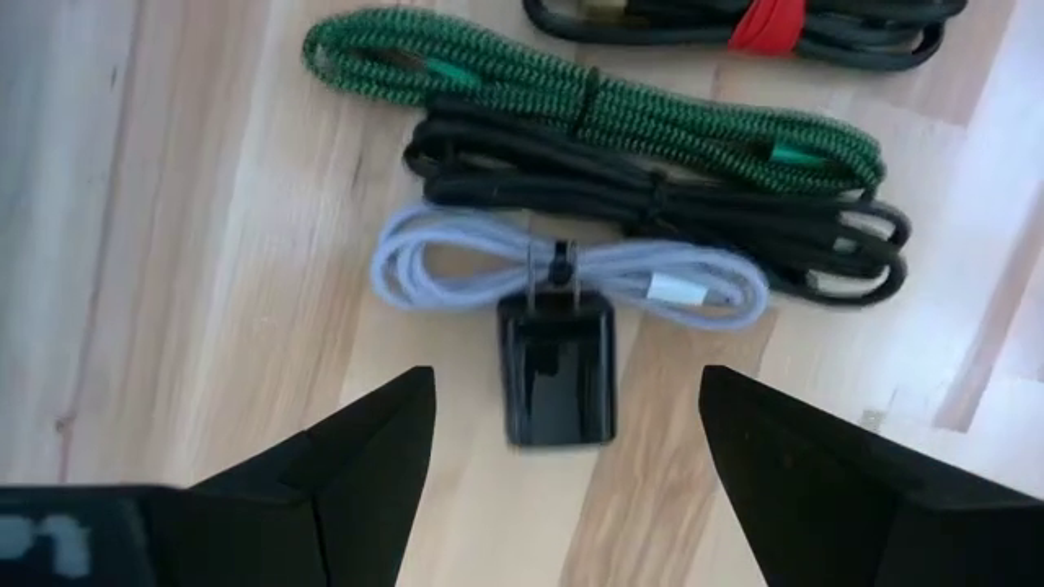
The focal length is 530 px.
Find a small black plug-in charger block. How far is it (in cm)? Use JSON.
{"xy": [557, 325], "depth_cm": 14.0}
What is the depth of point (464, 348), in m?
0.170
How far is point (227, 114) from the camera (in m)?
0.151
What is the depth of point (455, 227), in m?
0.150
